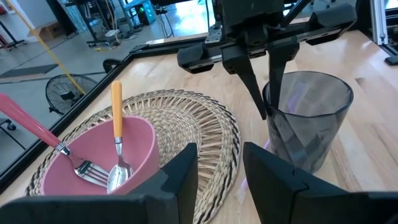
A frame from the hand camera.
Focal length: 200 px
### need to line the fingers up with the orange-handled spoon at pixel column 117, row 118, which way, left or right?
Left.

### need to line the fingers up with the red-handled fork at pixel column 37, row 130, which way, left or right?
Left.

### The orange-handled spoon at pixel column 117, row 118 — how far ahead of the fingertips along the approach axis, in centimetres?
19.1 centimetres.

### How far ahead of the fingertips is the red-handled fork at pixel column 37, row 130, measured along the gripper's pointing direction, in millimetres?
148 millimetres.

